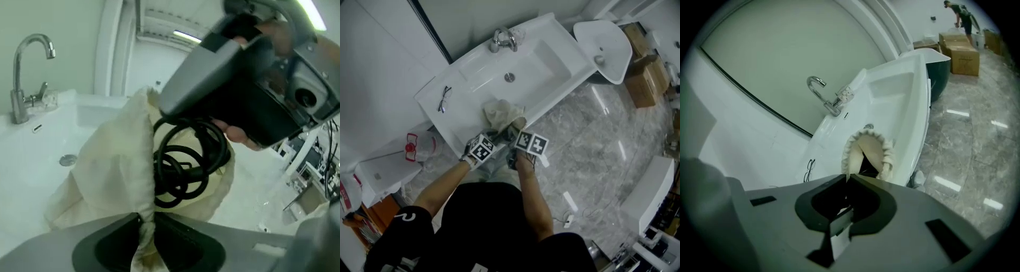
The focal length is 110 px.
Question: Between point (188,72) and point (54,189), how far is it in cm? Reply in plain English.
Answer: Estimated: 39.1 cm.

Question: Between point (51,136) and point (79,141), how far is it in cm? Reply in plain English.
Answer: Estimated: 12.9 cm.

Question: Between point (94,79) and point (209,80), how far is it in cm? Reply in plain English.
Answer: Estimated: 162.9 cm.

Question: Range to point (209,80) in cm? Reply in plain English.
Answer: I'd estimate 6.9 cm.

